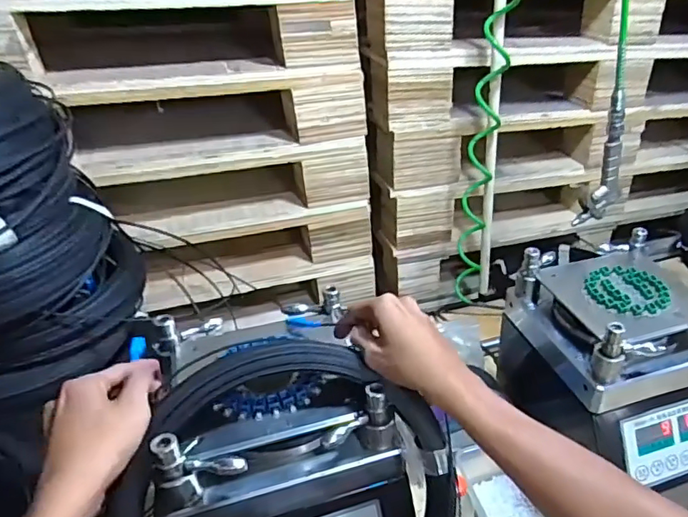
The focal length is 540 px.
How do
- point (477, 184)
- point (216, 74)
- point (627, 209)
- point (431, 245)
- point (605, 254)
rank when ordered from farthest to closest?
point (627, 209) → point (431, 245) → point (477, 184) → point (216, 74) → point (605, 254)

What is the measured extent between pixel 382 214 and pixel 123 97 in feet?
1.620

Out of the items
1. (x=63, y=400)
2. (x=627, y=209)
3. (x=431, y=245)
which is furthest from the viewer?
(x=627, y=209)

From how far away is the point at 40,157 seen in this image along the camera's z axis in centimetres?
68.7

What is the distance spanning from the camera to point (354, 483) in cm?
50.3

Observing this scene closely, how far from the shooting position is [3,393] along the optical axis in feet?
2.202

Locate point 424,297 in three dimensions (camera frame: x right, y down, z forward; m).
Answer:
(0.189, 0.089, 1.217)

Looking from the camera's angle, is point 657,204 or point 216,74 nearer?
point 216,74

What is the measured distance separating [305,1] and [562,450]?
79.0 centimetres

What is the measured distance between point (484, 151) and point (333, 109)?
0.933 ft

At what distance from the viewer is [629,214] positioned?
1.273m

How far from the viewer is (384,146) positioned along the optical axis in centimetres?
107.5

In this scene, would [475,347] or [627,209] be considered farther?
[627,209]

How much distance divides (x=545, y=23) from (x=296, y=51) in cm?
61.1

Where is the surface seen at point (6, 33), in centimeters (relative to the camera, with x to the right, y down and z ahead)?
(-43.5, -29.3, 85.7)

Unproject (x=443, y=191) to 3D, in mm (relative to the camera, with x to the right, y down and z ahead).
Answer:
(208, -132, 1090)

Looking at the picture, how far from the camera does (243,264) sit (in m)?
1.051

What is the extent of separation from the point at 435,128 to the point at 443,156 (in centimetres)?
5.7

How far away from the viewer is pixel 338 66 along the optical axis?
0.963 meters

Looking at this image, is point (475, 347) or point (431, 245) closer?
point (475, 347)

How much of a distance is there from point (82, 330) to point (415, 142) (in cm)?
62.7

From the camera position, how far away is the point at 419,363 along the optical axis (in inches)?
17.72

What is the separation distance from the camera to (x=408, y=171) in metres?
1.043
